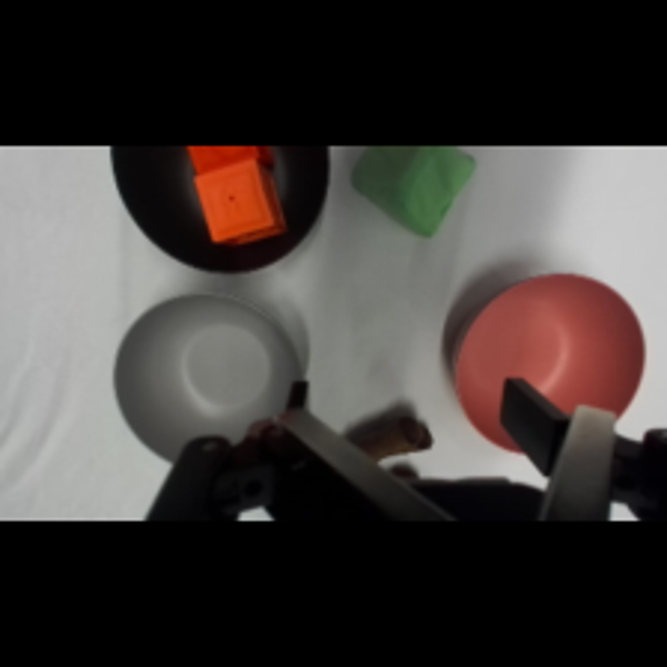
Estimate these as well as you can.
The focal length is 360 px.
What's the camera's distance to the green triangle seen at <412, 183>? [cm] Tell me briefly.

Looks like 31.1 centimetres.

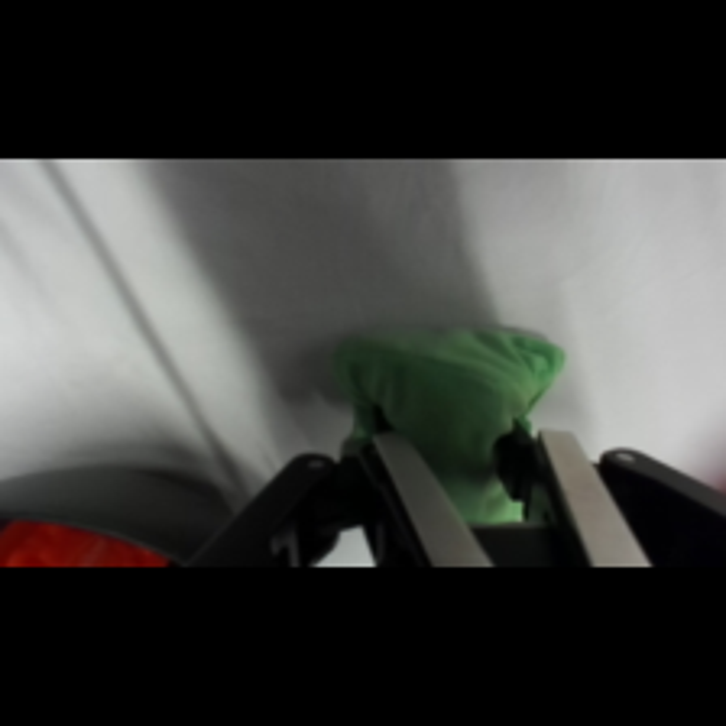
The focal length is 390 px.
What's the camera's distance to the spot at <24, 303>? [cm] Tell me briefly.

Looks like 14.9 centimetres.

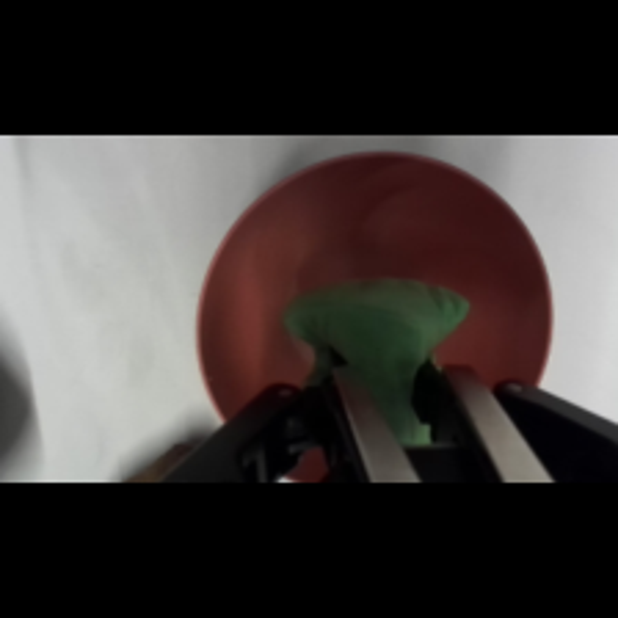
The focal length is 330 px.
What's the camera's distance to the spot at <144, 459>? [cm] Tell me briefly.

Looks like 23.5 centimetres.

